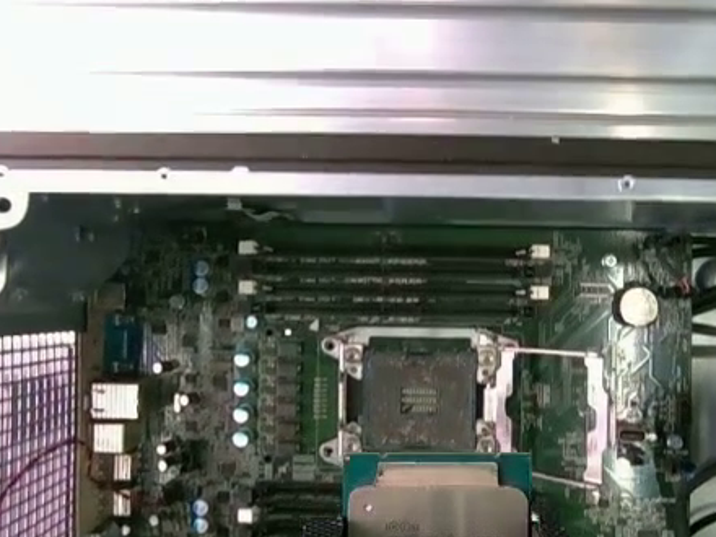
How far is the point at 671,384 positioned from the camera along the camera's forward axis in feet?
1.075

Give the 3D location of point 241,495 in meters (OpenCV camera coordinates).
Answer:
(-0.061, 0.120, 0.340)

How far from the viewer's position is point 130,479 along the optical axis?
0.330 metres

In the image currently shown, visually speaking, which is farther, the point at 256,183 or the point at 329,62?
the point at 329,62

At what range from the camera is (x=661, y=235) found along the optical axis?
0.330 metres

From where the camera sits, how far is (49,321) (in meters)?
0.285

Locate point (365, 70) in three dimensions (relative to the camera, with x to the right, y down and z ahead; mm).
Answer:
(5, -112, 371)

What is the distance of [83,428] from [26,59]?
0.216 m

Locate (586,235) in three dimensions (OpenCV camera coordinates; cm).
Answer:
(12.1, -1.8, 33.5)

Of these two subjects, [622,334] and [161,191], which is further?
[622,334]

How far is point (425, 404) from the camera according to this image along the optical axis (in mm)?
334

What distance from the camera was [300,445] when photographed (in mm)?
339

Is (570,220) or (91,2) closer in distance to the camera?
(570,220)

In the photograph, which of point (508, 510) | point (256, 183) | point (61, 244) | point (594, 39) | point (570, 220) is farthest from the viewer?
point (594, 39)

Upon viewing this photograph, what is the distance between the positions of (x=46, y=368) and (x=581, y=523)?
0.890 ft

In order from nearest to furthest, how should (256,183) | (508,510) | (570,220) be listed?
(508,510), (256,183), (570,220)

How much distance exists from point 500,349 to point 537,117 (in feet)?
0.444

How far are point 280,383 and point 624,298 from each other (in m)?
0.183

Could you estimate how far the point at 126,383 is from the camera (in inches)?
12.56

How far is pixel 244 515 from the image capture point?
32.1 centimetres

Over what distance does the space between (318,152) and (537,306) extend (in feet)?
0.600

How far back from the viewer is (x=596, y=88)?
362 mm

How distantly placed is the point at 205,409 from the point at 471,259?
0.160 meters
